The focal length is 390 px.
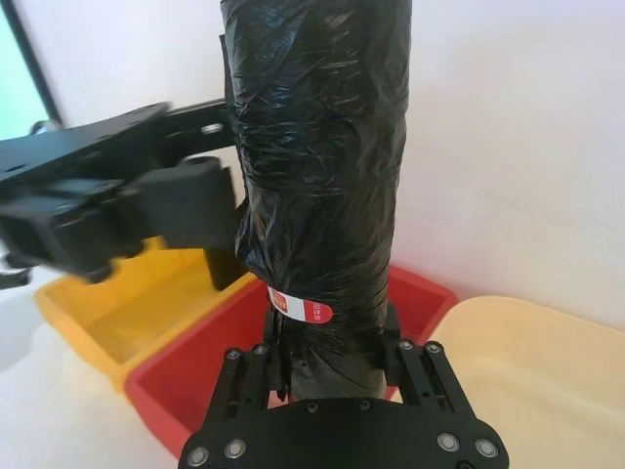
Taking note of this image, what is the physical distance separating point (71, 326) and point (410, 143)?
357 mm

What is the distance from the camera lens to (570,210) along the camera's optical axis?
289 mm

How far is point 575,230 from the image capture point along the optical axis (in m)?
0.294

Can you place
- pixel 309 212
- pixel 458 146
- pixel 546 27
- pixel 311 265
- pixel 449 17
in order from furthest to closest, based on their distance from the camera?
pixel 458 146, pixel 449 17, pixel 546 27, pixel 311 265, pixel 309 212

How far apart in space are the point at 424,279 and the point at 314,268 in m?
0.271

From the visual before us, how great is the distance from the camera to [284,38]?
92mm

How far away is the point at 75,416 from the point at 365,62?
40.1 centimetres

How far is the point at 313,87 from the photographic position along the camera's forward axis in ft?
0.302

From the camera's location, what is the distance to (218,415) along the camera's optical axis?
12.3 cm

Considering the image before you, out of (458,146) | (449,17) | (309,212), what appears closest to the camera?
(309,212)

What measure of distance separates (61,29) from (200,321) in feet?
2.008

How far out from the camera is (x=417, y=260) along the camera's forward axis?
0.407m

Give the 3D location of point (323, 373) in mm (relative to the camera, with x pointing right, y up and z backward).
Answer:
(4, -55, -151)

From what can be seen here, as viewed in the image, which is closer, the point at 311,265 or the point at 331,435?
the point at 331,435

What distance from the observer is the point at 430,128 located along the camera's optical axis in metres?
0.333

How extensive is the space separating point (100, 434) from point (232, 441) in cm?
30.4

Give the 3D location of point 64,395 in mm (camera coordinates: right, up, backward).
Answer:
(-238, -154, -363)

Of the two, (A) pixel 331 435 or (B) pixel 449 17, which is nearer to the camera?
(A) pixel 331 435

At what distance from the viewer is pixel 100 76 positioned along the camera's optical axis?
62.8 centimetres

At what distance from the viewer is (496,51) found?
27.3 centimetres

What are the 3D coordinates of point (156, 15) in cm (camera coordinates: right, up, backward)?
(-19.6, 27.3, -47.2)

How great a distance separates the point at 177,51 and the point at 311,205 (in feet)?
1.511
